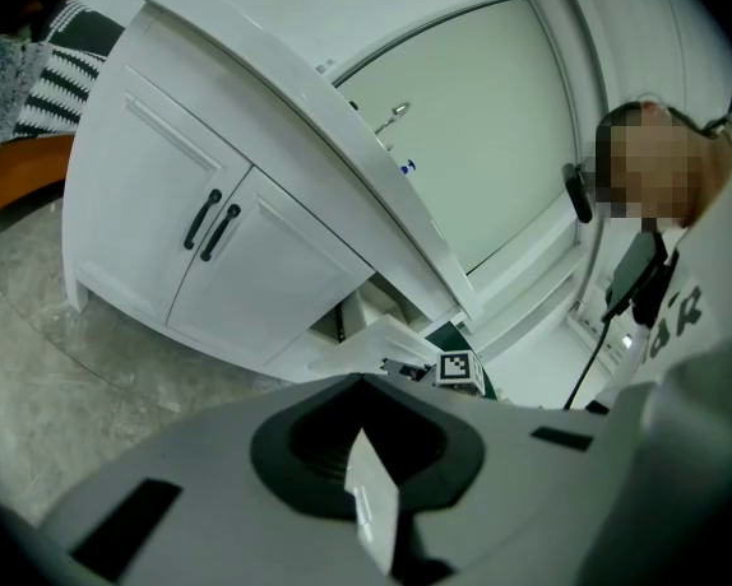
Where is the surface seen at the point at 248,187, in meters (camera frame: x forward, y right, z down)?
(0.230, -0.173, -0.152)

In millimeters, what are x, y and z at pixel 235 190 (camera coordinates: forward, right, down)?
(226, -193, -149)

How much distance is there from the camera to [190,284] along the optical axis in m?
0.296

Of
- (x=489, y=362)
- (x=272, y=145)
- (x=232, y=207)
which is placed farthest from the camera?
(x=489, y=362)

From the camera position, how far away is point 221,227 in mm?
234

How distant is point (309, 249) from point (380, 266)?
0.147m

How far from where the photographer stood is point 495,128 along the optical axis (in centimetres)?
72.6

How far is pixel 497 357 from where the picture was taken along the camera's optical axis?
245.1 centimetres

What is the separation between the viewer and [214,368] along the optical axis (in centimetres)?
54.1

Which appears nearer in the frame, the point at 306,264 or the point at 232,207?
the point at 232,207

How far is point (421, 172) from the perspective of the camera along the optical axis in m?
0.847

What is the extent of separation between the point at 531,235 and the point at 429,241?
1.539m

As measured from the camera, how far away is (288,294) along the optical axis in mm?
375

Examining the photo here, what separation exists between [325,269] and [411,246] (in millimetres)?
175

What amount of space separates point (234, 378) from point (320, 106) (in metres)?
0.793

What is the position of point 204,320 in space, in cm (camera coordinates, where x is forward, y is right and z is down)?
(35.8, -36.3, 6.7)

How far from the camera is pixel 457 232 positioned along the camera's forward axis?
1.153 m

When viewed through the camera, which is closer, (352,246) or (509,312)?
(352,246)

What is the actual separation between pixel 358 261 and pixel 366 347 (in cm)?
16.5

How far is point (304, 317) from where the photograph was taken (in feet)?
1.407

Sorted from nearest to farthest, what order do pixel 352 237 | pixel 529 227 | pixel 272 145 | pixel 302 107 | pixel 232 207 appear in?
pixel 302 107, pixel 272 145, pixel 232 207, pixel 352 237, pixel 529 227

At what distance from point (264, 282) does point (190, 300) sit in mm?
175

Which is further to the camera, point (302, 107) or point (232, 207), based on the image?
point (232, 207)
